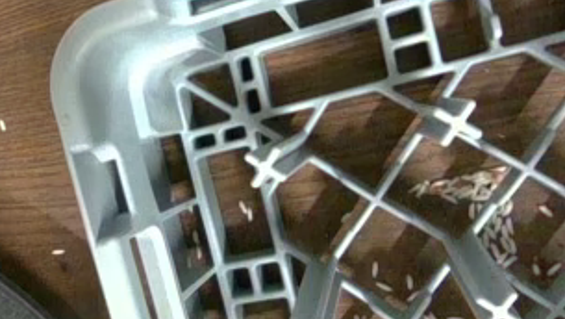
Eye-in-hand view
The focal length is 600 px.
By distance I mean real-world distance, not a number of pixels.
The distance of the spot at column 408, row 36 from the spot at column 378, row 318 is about 0.120 metres.
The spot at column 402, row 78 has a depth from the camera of 0.247 metres.
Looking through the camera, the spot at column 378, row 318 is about 0.274 metres away.
